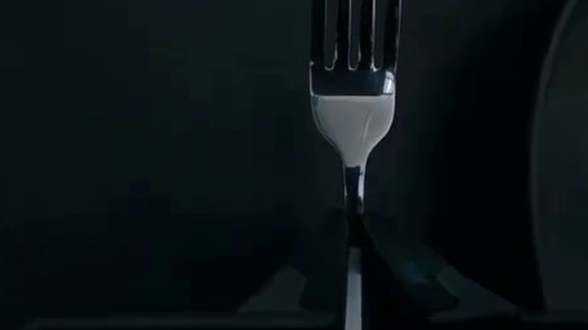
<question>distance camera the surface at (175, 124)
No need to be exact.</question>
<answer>13 centimetres</answer>
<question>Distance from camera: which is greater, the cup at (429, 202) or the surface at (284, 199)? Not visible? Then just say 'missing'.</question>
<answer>missing</answer>
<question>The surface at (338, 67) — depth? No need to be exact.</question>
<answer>11 centimetres</answer>
